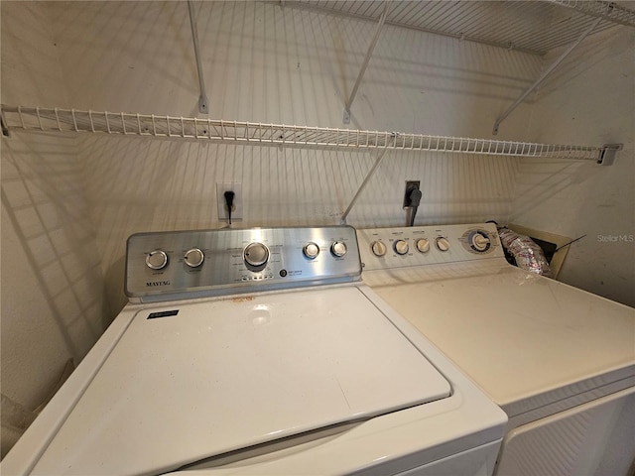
the dryer vent hose at (525, 252)-the stainless steel control panel at (238, 260) closer to camera = The stainless steel control panel.
the spot at pixel (548, 136)-the spot at pixel (177, 104) closer to camera = The spot at pixel (177, 104).
the white outlet cover at (222, 199) depth = 38.3 inches.
the spot at pixel (107, 180) depth from viewpoint = 35.1 inches.
the spot at pixel (78, 17) camera depth = 31.8 inches.
